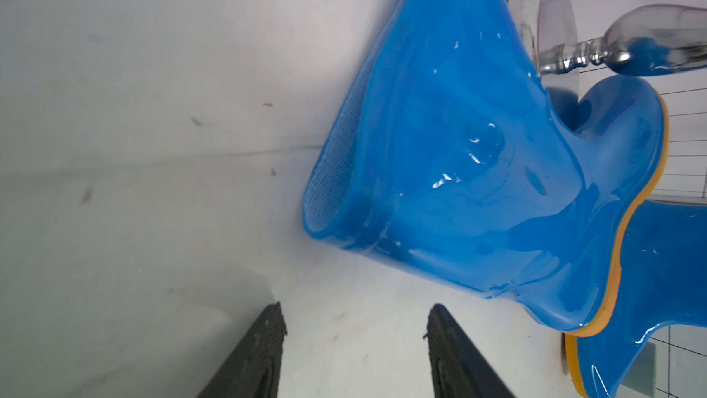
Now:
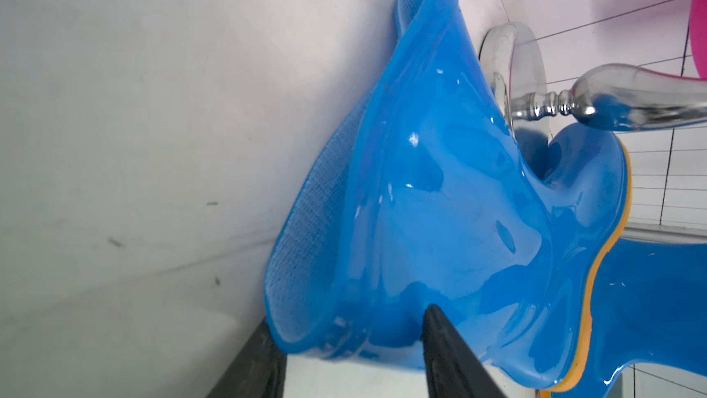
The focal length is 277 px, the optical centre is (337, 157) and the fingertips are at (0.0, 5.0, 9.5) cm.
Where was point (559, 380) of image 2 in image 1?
[585, 324]
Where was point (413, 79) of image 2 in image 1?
[434, 10]
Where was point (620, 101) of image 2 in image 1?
[658, 43]
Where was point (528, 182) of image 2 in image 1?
[556, 128]
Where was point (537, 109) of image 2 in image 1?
[566, 61]
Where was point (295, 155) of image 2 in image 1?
[334, 74]
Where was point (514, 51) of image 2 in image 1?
[542, 4]
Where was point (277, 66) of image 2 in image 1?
out of view
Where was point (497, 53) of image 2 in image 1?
[524, 3]
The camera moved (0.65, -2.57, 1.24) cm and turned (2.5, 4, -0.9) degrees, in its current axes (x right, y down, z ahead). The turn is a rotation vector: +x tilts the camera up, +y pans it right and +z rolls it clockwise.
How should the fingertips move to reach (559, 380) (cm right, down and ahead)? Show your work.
Same point in image 1: (585, 324)
Lens distortion: small
Without the rotation = (585, 324) rotated by (-2.5, -4, 0.9) degrees = (556, 334)
Shift in y = 334 − 380 = -46 px
Pixels from centre = 334 − 157 = 177 px
Depth = (focal length × move down − pixels from centre × move ahead) / shift = (277 × (-2.57) − 177 × 1.24) / (-46) = (-711.89 − 219.48) / (-46) = -931.37 / (-46) = 20.2 cm
Right of the camera ≈ 16.2 cm
Down from the camera ≈ 15.3 cm
From the fingertips = (right, down, depth) − fingertips = (16.2, 15.3, 20.2) − (0.0, 5.0, 9.5) = (16.2, 10.3, 10.7) cm
Would the fingertips close on that exact spot? no
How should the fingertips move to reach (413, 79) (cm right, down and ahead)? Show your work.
Same point in image 1: (434, 10)
Lens distortion: small, but non-square pixels can throw off triangulation
Depth by eye ≈ 11.6 cm
Right of the camera ≈ 3.2 cm
Down from the camera ≈ -3.0 cm
From the fingertips = (right, down, depth) − fingertips = (3.2, -3.0, 11.6) − (0.0, 5.0, 9.5) = (3.2, -8.0, 2.1) cm
Would the fingertips close on that exact spot? no
